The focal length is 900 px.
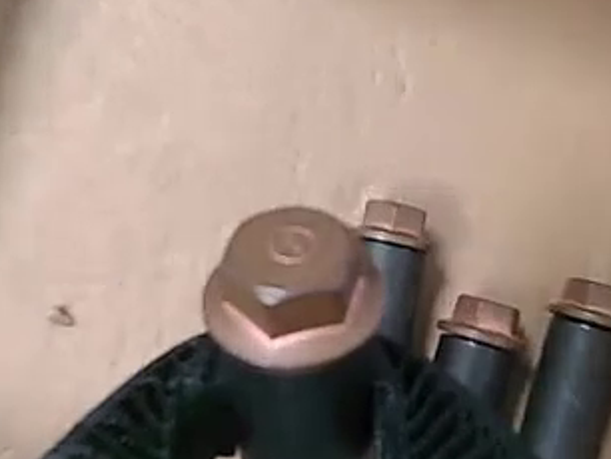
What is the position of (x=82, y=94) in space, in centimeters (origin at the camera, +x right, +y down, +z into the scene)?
(-5.2, -3.1, 21.5)

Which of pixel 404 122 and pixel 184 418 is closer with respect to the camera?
pixel 184 418

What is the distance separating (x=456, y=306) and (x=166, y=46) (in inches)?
3.59

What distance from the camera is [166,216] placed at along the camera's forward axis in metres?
0.212

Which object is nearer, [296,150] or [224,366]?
[224,366]

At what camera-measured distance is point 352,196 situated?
8.33 inches

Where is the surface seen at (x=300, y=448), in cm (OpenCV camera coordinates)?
(-0.1, 2.9, 12.2)

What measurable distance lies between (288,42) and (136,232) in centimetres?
5.7

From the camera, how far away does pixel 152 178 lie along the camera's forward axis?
0.698 feet

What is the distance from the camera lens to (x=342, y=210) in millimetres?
211

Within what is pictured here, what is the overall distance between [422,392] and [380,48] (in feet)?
0.378

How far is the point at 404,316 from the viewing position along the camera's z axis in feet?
0.650

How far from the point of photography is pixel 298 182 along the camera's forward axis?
0.212 metres

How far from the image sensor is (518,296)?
0.209 m

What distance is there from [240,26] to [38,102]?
5.0 centimetres

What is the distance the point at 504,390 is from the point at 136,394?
0.355ft

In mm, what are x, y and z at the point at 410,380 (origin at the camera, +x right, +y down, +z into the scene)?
(14, 21, 123)

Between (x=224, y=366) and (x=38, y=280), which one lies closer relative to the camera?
(x=224, y=366)

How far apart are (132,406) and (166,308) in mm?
97

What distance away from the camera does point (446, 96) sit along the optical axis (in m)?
0.213

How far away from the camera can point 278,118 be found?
0.701ft
